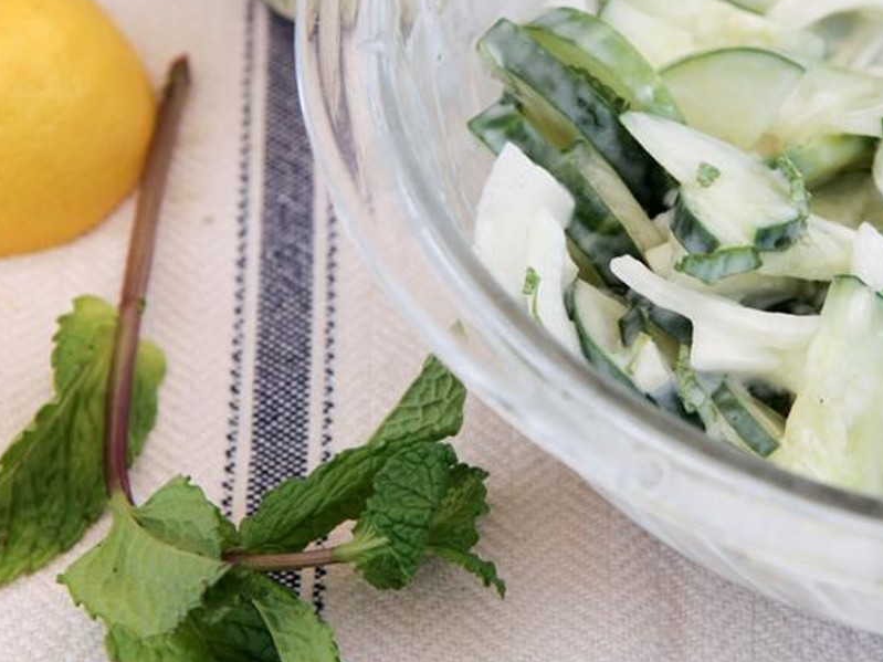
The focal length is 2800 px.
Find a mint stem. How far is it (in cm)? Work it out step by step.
Pixel: (138, 282)
Edges: (111, 496), (181, 54)
Size in the image = √((181 − 111)² + (496 − 54)²) = 448 px
True size ≈ 8.3 cm
Depth = focal length × true size / size in the image = 2800 × 8.3 / 448 = 51.9 cm
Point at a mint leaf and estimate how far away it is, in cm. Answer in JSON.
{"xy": [43, 470], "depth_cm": 48.7}
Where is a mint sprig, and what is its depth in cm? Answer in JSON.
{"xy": [196, 552], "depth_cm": 46.4}
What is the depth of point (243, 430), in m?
0.51
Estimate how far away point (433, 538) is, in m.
0.47
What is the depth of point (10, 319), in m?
0.52
